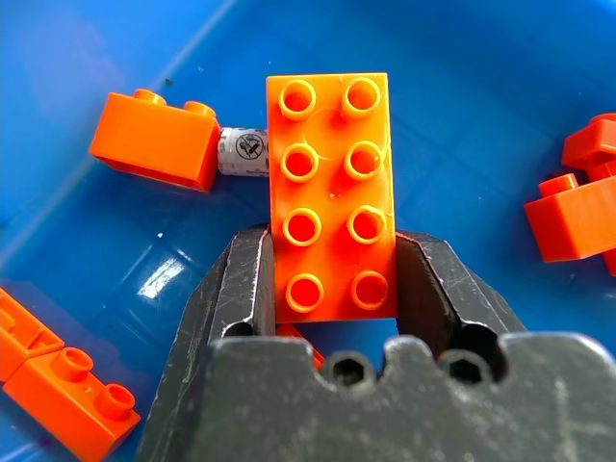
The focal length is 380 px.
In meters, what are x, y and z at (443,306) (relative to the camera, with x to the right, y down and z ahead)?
(0.025, 0.013, 0.067)

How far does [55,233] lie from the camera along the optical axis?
12.3 cm

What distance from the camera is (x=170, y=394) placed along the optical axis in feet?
0.188

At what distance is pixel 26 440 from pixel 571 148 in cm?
19.5

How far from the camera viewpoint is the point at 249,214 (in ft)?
0.414

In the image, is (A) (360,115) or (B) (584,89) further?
(B) (584,89)

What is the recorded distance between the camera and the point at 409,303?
0.270ft

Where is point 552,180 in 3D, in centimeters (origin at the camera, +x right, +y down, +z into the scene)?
(8.3, -1.7, 12.5)

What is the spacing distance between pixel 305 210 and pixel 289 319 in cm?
2.7

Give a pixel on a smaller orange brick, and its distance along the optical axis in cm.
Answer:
(159, 140), 11.2 cm

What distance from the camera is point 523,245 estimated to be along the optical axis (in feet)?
0.424

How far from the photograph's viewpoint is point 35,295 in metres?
0.118

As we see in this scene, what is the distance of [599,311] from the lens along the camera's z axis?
12.6 cm

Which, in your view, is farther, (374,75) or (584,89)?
(584,89)

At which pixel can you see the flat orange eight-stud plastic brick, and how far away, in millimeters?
[332, 197], 92 millimeters

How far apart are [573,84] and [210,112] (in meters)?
0.132

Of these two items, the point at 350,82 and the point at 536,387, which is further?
the point at 350,82

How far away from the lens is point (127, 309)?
12.0 centimetres

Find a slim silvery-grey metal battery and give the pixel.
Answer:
(242,151)

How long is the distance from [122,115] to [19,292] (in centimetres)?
6.4
